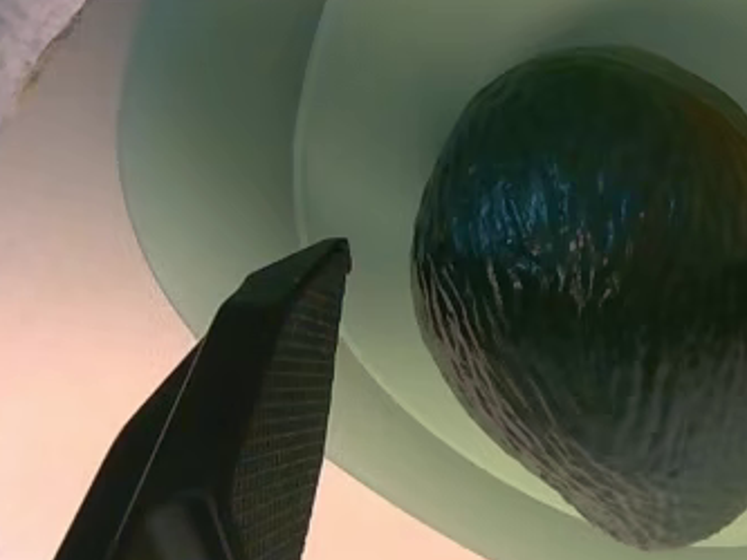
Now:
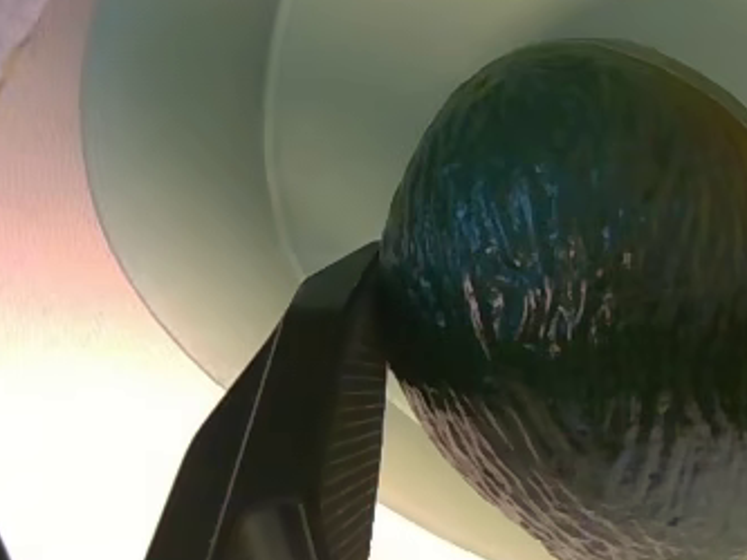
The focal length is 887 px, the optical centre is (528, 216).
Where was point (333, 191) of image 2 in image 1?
[355, 195]
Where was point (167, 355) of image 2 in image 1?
[181, 341]
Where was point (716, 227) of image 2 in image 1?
moved
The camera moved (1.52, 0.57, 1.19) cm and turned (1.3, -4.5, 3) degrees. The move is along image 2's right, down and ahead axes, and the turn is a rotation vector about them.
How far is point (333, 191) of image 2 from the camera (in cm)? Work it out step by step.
Same point in image 1: (355, 195)
Lens distortion: small
Without the rotation = (355, 195) rotated by (-1.3, 4.5, -3) degrees = (426, 222)
Parallax in x = 426 − 333 = 93 px
Pixels from centre = 426 − 528 = -102 px
Depth = (focal length × move right − pixels from centre × move ahead) ÷ parallax = (887 × 1.52 − (-102) × 1.19) ÷ 93 = (1348.24 − (-121.38)) ÷ 93 = 1469.62 ÷ 93 = 15.8 cm
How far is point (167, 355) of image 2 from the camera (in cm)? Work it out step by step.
Same point in image 1: (181, 341)
Lens distortion: small
Without the rotation = (181, 341) rotated by (-1.3, 4.5, -3) degrees = (265, 374)
Parallax in x = 265 − 167 = 98 px
Pixels from centre = 265 − 528 = -263 px
Depth = (focal length × move right − pixels from centre × move ahead) ÷ parallax = (887 × 1.52 − (-263) × 1.19) ÷ 98 = (1348.24 − (-312.97)) ÷ 98 = 1661.21 ÷ 98 = 17.0 cm
